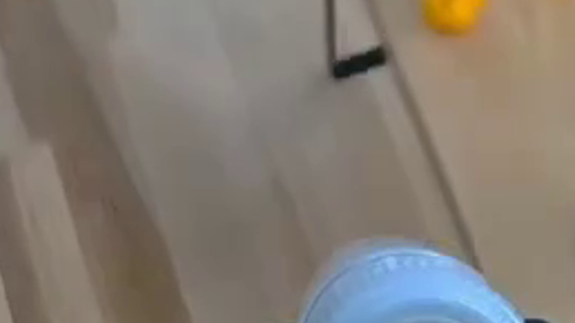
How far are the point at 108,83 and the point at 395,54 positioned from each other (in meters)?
0.215

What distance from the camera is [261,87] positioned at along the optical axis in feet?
1.365

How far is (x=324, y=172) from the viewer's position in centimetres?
39.8

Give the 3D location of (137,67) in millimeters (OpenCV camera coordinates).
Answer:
(-84, -52, 424)

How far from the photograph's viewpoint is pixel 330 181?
0.396 m

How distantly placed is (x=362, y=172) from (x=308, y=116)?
4.4cm

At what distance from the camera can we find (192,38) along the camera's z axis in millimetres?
427

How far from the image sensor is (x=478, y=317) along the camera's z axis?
9.0 centimetres

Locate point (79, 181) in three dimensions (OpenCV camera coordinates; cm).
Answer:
(-11.3, 1.2, 40.4)

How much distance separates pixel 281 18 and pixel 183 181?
0.111 metres

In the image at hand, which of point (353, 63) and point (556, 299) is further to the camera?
point (353, 63)

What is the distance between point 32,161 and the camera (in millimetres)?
410

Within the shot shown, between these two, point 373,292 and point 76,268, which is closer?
point 373,292

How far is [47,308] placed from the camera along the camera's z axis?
0.384 metres

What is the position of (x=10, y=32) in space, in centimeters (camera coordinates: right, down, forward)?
(-15.8, -7.3, 43.5)

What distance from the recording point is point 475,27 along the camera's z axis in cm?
25.9

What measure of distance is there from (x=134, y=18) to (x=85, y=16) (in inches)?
1.12

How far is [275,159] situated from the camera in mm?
402

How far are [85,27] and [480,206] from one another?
280 millimetres

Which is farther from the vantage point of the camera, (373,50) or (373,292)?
(373,50)

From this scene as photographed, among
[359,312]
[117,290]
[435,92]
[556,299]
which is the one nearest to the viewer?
[359,312]

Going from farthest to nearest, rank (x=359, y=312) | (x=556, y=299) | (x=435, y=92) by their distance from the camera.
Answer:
(x=435, y=92) → (x=556, y=299) → (x=359, y=312)

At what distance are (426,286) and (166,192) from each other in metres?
0.318
